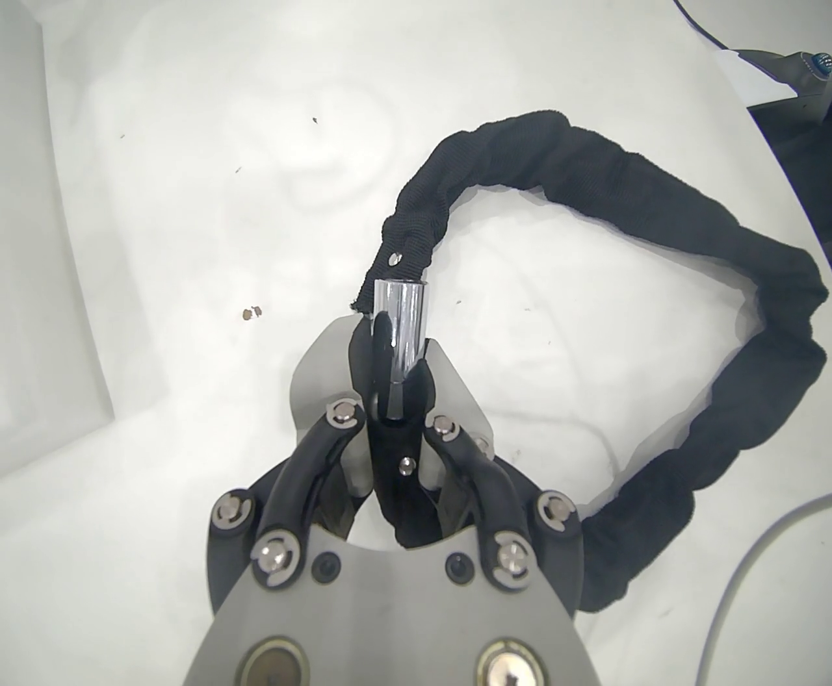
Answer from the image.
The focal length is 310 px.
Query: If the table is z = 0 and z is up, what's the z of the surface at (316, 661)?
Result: Its height is 86 millimetres.
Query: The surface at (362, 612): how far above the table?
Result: Its height is 80 millimetres.
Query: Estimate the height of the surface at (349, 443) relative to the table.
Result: Its height is 49 millimetres.
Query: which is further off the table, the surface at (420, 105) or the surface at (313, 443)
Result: The surface at (313, 443) is higher.
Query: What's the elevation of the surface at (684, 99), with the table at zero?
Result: It's 0 millimetres up.
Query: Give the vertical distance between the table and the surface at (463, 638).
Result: It's 82 millimetres up.
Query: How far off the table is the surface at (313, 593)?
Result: It's 78 millimetres up.
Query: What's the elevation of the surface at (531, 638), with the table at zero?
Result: Its height is 82 millimetres.
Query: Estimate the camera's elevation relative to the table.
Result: The camera is at 137 millimetres.
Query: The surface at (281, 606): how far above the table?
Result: Its height is 80 millimetres.
